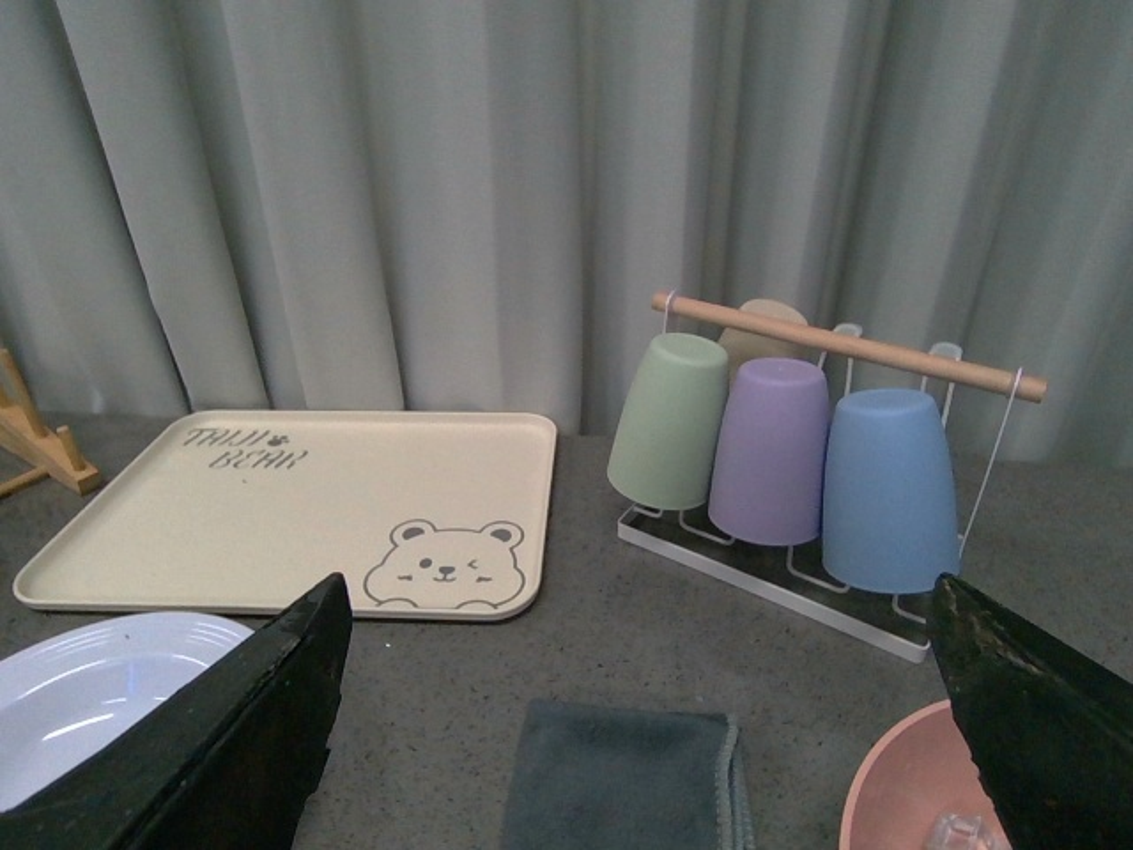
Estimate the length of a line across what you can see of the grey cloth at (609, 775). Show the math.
Physical size ≈ 11.9 cm
Opposite edges: (514, 775), (742, 775)
Size in the image = 742 - 514 = 228 px
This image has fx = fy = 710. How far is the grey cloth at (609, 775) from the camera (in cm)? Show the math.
Depth = focal length · physical size / size in the image = 710 · 11.9 / 228 = 37.1 cm
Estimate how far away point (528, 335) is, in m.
0.653
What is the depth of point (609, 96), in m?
0.568
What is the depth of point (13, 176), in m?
0.594
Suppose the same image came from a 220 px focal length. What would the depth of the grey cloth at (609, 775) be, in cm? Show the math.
Depth = focal length · physical size / size in the image = 220 · 11.9 / 228 = 11.5 cm
